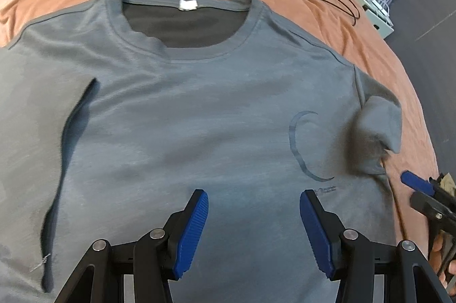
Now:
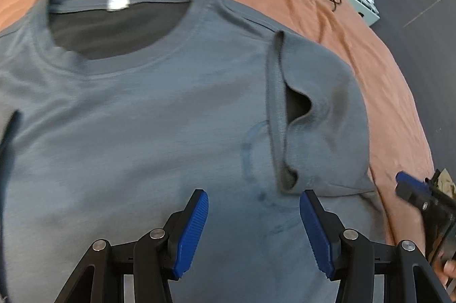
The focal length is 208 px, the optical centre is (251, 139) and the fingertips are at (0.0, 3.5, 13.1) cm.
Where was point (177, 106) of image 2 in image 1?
[240, 93]
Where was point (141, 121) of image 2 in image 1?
[213, 100]
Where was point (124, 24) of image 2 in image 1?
[193, 23]
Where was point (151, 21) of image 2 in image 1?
[216, 24]
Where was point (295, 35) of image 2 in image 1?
[325, 46]
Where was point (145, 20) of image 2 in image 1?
[211, 22]
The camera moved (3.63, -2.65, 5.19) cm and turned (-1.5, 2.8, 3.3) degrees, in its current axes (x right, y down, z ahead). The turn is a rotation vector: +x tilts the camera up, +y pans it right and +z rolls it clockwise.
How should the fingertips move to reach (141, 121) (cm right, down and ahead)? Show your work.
Match in image 1: (213, 100)
Lens distortion: too large to triangulate
Depth by eye ~ 14.1 cm
Right of the camera ~ -8.3 cm
Down from the camera ~ -1.4 cm
From the fingertips = (right, down, depth) - fingertips = (-8.3, -1.4, 14.1) - (0.0, 3.5, 13.1) = (-8.3, -4.9, 1.0) cm
Between the fingers? no
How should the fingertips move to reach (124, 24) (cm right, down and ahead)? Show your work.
Match in image 1: (193, 23)
Lens distortion: too large to triangulate
Depth by eye ~ 14.4 cm
Right of the camera ~ -11.8 cm
Down from the camera ~ -10.7 cm
From the fingertips = (right, down, depth) - fingertips = (-11.8, -10.7, 14.4) - (0.0, 3.5, 13.1) = (-11.8, -14.2, 1.3) cm
Between the fingers? no
